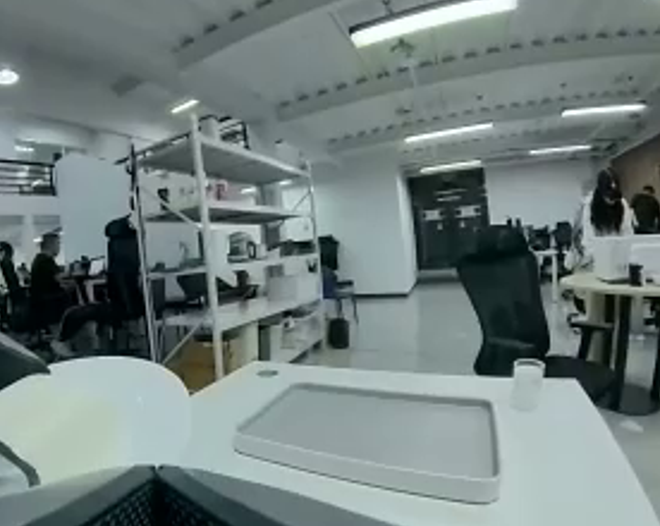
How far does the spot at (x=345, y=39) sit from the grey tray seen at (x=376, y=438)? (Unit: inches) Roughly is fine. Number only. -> 124
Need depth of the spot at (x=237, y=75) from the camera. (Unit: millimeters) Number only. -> 3097
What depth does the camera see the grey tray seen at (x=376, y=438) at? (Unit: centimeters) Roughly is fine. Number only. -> 48
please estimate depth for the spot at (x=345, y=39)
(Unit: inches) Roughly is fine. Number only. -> 114
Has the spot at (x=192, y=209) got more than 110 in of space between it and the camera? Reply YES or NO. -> NO
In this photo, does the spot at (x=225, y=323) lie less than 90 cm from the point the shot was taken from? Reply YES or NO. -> NO
